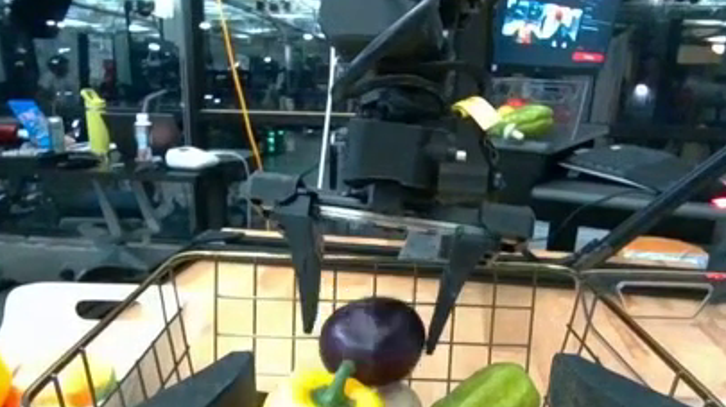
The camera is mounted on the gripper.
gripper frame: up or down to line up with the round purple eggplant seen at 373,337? down
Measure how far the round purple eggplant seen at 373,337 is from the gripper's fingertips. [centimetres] 24.0 cm
